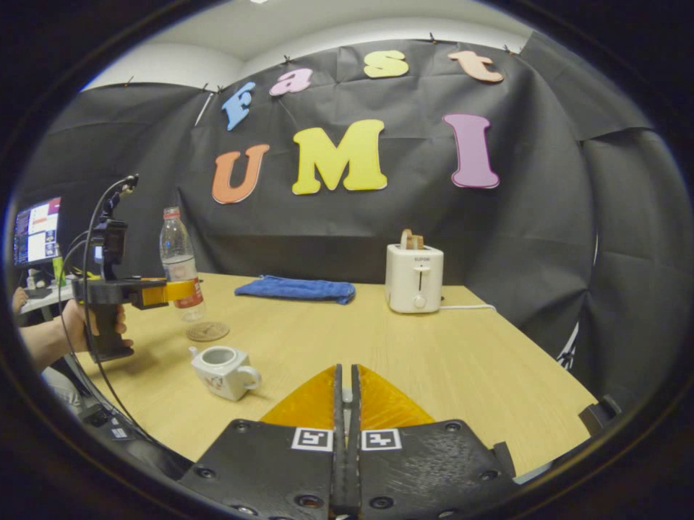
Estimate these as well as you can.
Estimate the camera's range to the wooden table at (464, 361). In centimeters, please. 28.6
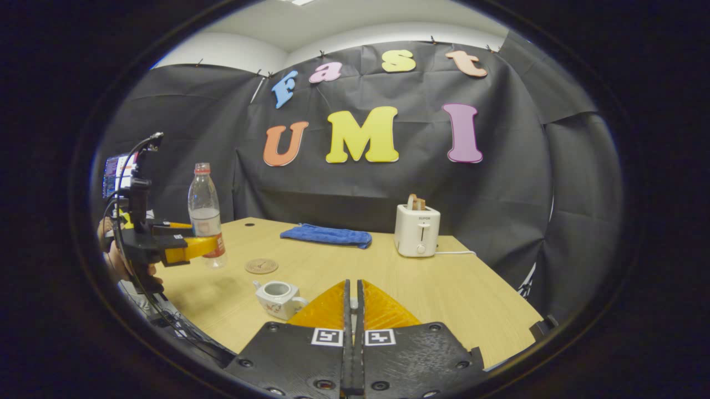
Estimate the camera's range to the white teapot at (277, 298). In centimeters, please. 20.8
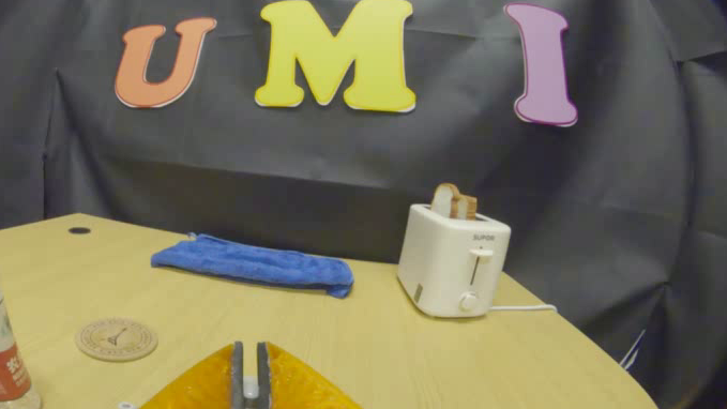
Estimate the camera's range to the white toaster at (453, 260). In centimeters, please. 47.1
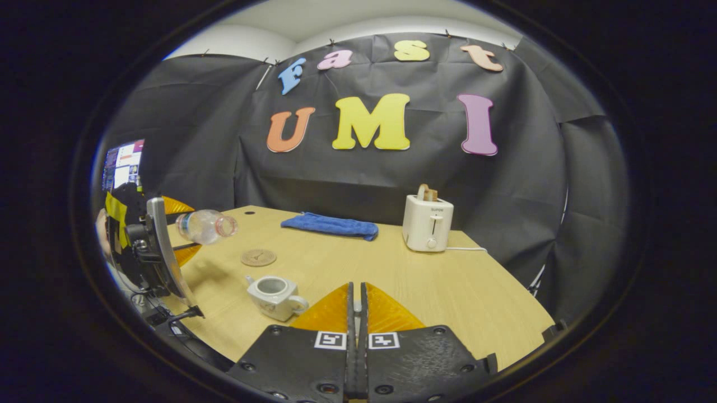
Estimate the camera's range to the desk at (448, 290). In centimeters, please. 28.3
